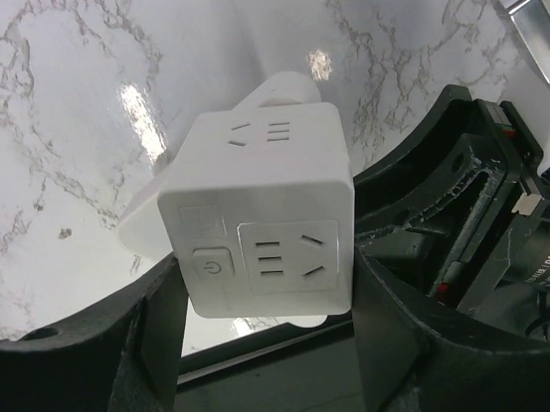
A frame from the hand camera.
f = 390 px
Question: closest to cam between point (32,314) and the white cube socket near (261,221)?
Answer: The white cube socket near (261,221)

